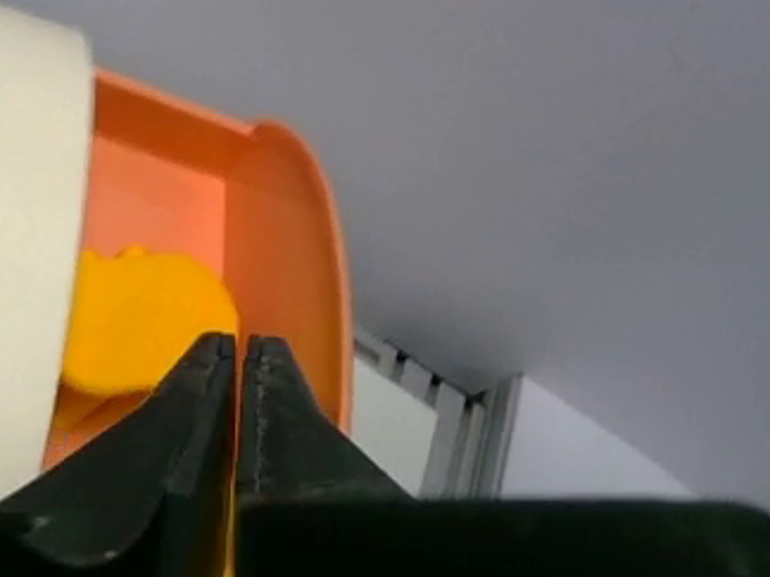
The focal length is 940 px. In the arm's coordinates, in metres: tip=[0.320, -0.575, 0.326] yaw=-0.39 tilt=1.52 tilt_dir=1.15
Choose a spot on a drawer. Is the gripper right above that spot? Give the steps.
Drawer: pixel (288, 243)
Spot straight below the gripper: (120, 455)
Error right in the picture ≈ 0.057 m
Error up in the picture ≈ 0.093 m
Picture right, in the arm's axes = (cos(yaw), sin(yaw)) = (cos(-0.39), sin(-0.39)) = (0.925, -0.380)
Picture up, in the arm's axes = (-sin(yaw), cos(yaw)) = (0.380, 0.925)
Move = error right · picture right + error up · picture up = 0.057 · (0.925, -0.380) + 0.093 · (0.380, 0.925) = (0.088, 0.064) m
New position = tip + move = (0.320, -0.575) + (0.088, 0.064) = (0.408, -0.511) m
Distance to move = √(0.088² + 0.064²) = 0.109 m
Lined up (within 0.02 m)? 0.109 ≥ 0.02, so no
